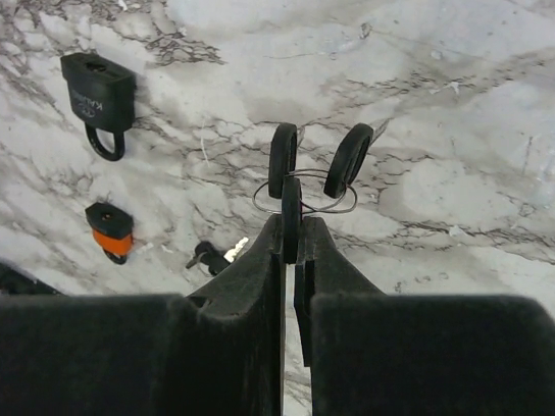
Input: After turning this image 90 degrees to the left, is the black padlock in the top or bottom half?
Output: bottom
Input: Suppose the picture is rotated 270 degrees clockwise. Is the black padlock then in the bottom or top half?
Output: bottom
